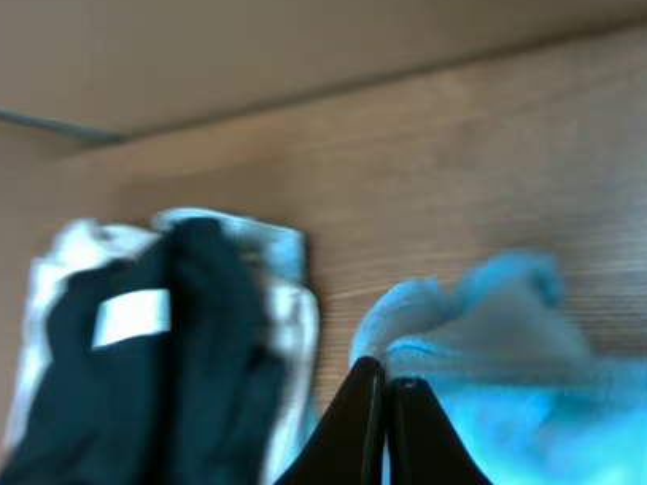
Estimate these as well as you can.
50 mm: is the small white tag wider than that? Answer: nope
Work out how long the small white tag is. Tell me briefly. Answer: Roughly 46 mm at its longest.
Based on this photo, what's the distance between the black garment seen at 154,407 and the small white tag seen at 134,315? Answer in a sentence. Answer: That's roughly 54 mm.
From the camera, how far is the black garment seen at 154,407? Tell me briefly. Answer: About 276 mm from the camera.
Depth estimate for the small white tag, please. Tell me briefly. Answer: Around 297 mm.
